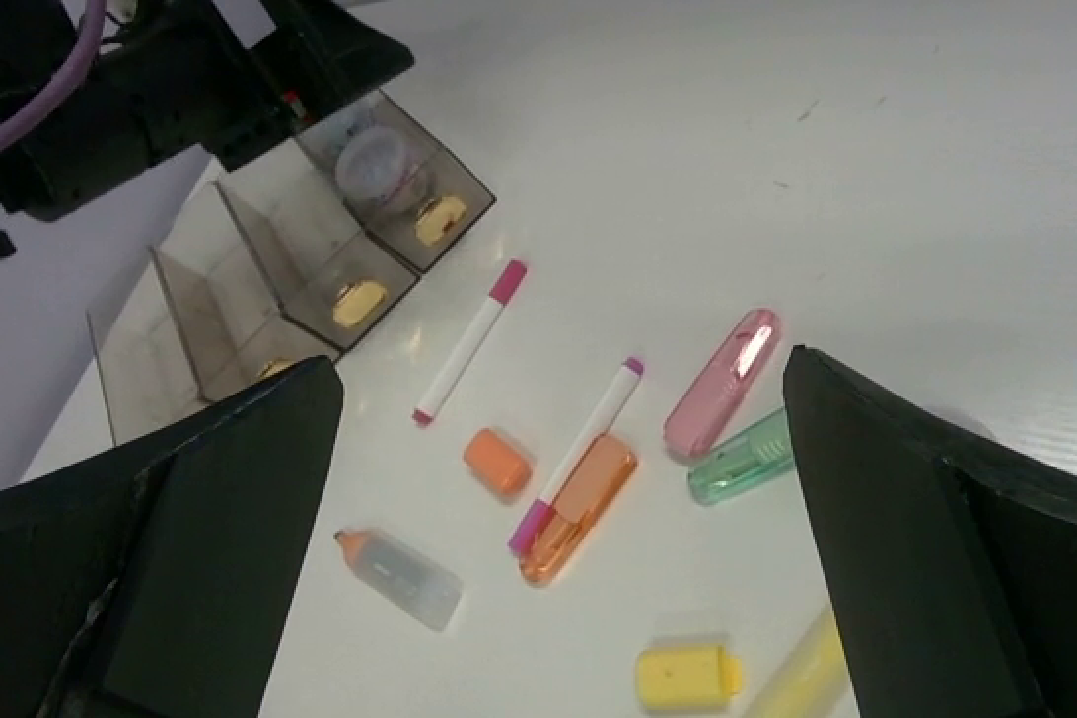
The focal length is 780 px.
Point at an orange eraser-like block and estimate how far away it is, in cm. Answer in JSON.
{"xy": [494, 460], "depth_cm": 44.0}
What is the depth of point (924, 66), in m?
0.449
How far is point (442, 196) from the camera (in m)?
0.539
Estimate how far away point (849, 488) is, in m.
0.114
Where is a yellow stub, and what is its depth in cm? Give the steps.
Pixel: (683, 677)
Opposite edges: (637, 681), (741, 675)
Size in pixels = √((741 − 637)² + (681 − 675)²) = 104 px
Real size ≈ 4.5 cm
Distance from the camera = focal length × real size ÷ size in pixels = 780 × 4.5 ÷ 104 = 33.8 cm
